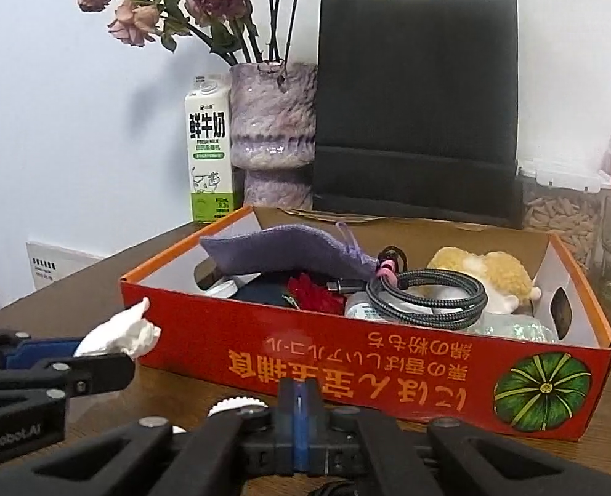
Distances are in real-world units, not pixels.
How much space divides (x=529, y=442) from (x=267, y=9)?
627 millimetres

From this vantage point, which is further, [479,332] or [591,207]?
[591,207]

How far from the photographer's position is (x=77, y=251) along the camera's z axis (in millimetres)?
1097

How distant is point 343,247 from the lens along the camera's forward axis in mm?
346

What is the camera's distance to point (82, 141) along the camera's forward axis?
3.211 ft

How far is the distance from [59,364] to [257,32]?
560 mm

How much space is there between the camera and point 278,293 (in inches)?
15.34

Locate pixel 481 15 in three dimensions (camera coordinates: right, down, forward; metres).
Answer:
(0.201, -0.268, 0.448)

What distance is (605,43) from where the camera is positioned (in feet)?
1.558

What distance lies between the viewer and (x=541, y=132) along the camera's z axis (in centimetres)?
55.9

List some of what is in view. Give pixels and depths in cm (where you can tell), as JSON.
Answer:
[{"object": "tissue", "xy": [121, 331], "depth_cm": 21.3}, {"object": "plush toy", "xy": [482, 269]}]

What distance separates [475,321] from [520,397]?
70 millimetres

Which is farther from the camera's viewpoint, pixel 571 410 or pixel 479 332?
pixel 479 332

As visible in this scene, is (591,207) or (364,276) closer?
(364,276)

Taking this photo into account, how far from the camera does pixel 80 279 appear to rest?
0.518 m

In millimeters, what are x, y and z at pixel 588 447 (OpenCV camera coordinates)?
(185, 125, 234)

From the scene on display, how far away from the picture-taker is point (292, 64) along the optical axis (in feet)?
1.918

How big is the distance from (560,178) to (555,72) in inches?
7.05
